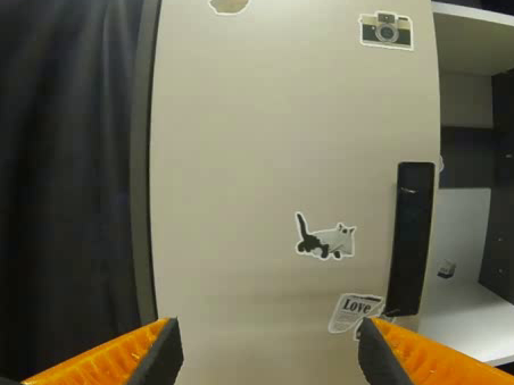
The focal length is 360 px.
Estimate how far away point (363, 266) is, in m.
0.297
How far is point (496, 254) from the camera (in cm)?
52.0
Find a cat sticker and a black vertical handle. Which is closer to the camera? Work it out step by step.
Cat sticker: at (325, 245), depth: about 29.8 cm
Black vertical handle: at (416, 172), depth: about 25.8 cm
Comparison: 25.8 < 29.8
Closer: black vertical handle
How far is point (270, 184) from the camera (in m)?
0.298
